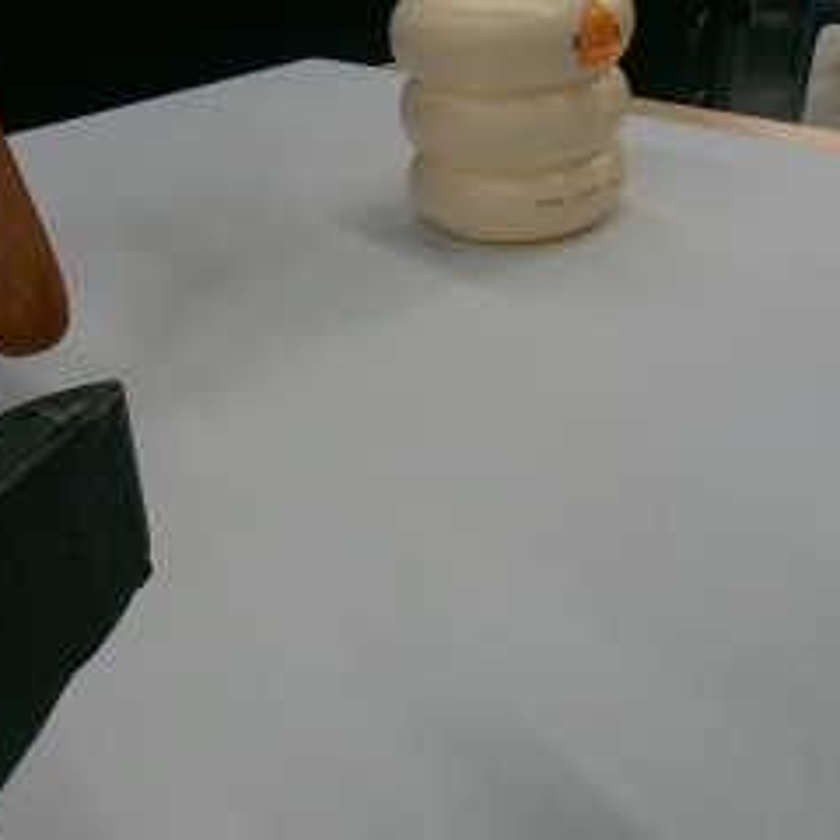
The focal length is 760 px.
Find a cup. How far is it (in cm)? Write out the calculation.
Location: (547, 204)
Opposite edges: (400, 122), (621, 122)
Size in pixels = 621 - 400 = 221 px
Actual size: about 9.5 cm
Distance = focal length * actual size / size in pixels = 760 * 9.5 / 221 = 32.7 cm
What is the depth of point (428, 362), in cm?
27.3
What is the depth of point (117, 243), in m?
0.38
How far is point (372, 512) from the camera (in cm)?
21.3
